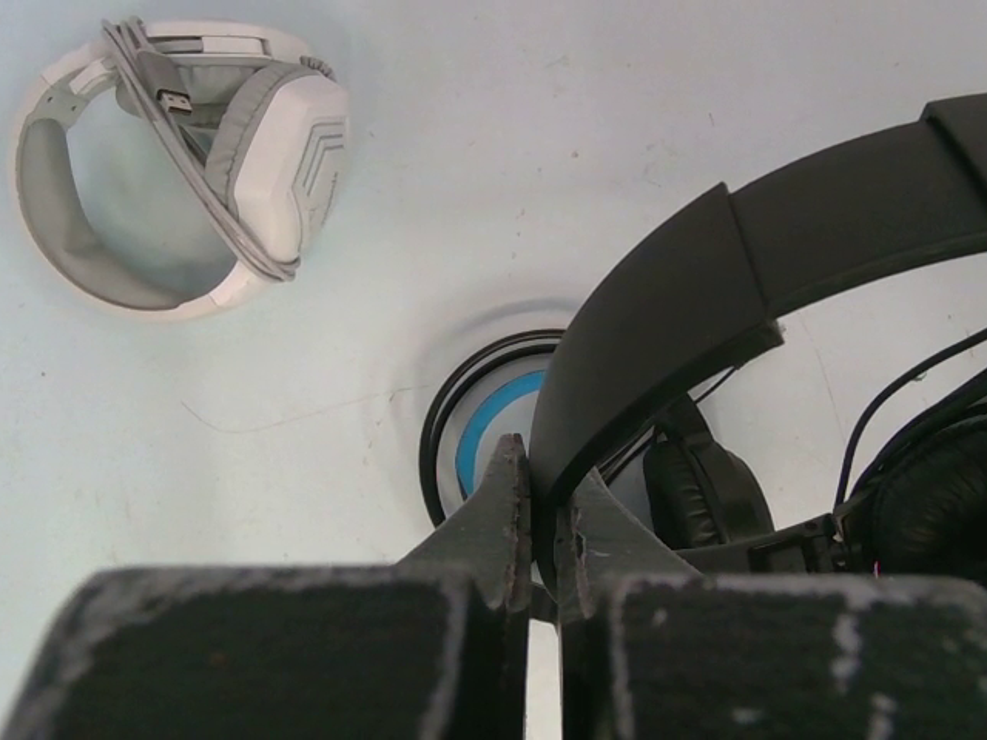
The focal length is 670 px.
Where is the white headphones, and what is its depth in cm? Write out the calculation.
Pixel: (219, 77)
Opposite edges: (14, 161), (336, 177)
Span in pixels = √((336 − 14)² + (177 − 161)²) = 322 px
Actual span ≈ 19.4 cm
Depth = focal length × actual span ÷ span in pixels = 670 × 19.4 ÷ 322 = 40.4 cm
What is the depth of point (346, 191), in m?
0.462
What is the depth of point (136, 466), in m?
0.435
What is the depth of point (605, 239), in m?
0.471
